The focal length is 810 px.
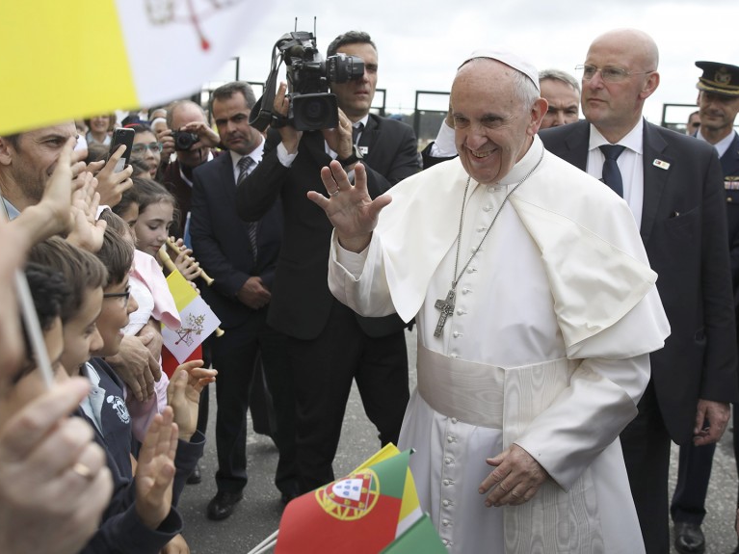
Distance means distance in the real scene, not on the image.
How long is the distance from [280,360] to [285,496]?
0.74 meters

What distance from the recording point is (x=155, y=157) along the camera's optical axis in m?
5.64

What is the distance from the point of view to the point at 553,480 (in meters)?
2.44

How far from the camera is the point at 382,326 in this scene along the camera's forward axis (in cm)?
387

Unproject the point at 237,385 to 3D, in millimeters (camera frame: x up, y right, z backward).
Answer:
(-604, -733, -4472)

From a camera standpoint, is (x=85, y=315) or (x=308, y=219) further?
(x=308, y=219)

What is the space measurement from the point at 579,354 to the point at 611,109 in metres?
1.37

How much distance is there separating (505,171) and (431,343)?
61 cm

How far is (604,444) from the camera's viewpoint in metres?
2.48

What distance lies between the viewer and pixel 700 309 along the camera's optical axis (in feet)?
10.9

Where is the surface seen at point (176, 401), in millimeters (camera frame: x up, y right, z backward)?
(-320, -497, -2071)

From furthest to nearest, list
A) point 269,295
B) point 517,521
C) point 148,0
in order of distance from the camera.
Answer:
1. point 269,295
2. point 517,521
3. point 148,0

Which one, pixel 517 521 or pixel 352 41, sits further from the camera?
pixel 352 41

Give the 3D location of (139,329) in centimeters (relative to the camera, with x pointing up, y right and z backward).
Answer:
(-19, -84, -291)

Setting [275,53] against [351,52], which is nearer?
[275,53]

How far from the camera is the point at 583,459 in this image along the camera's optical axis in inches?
96.1

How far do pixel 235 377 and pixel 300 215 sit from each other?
1082mm

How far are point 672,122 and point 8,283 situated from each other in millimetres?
16811

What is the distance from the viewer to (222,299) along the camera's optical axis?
4477mm

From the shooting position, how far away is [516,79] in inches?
98.5

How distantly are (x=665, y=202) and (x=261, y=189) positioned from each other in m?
1.81

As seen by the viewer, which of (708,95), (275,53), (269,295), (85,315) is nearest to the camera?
(85,315)

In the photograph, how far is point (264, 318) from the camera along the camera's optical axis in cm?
445
